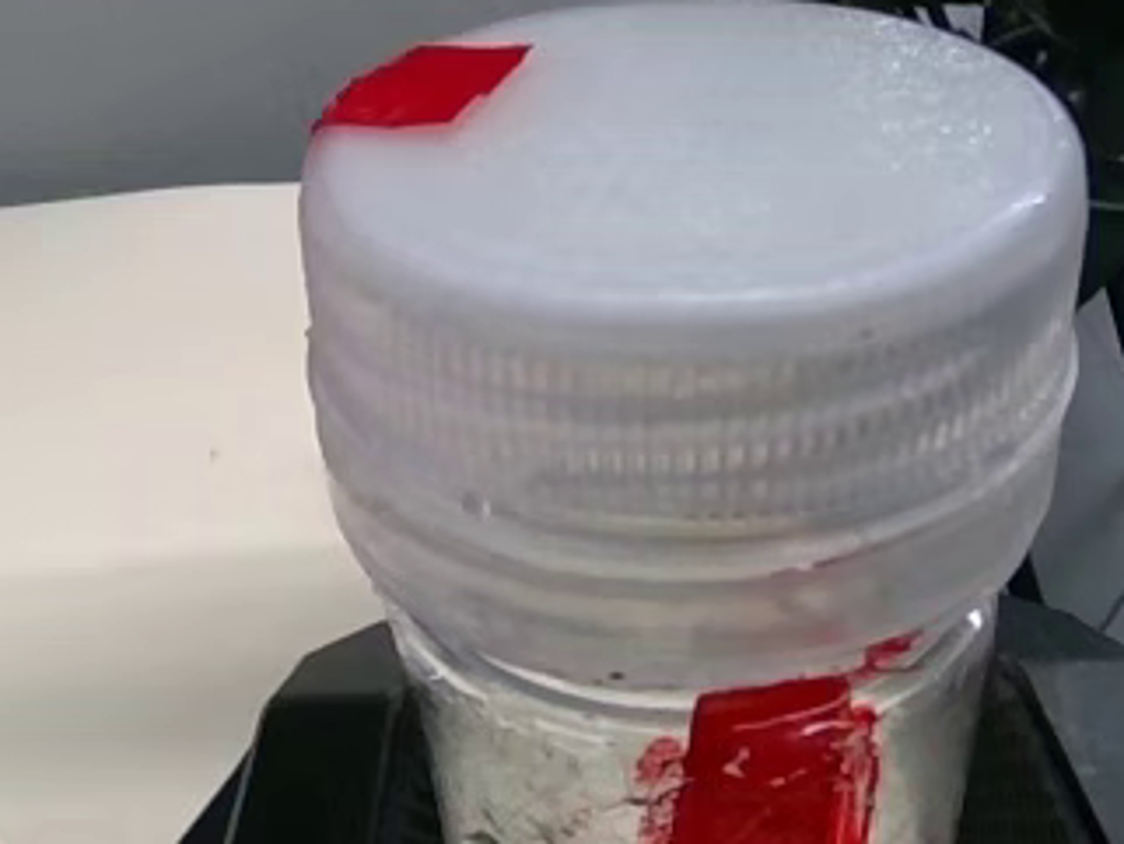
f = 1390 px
* **the white cap located at <691, 292> z-depth:** 5.5 cm.
* **required jaw opening for the white cap located at <691, 292>:** 3.5 cm.
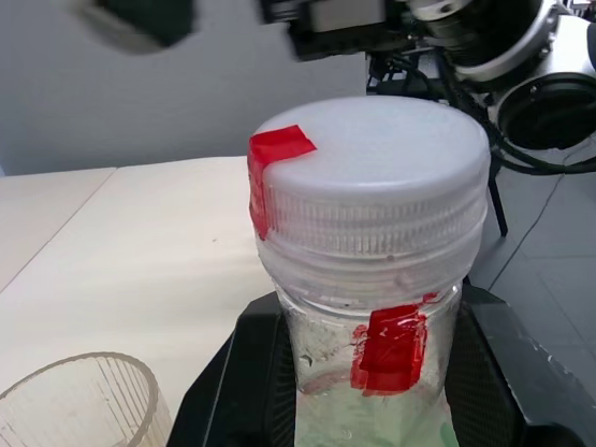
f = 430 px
* **the white cap located at <375, 214> z-depth:** 5.6 cm.
